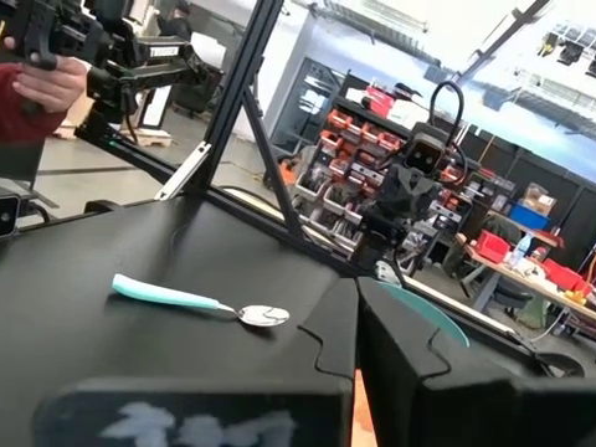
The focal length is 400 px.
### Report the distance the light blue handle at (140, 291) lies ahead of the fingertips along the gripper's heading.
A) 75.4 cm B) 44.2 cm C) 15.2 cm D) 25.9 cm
D) 25.9 cm

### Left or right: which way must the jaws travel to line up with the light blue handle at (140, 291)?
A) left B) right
A) left

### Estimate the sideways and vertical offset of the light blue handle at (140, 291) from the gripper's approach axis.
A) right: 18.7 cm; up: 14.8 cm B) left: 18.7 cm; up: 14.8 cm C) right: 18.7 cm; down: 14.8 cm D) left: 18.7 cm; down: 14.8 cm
D) left: 18.7 cm; down: 14.8 cm

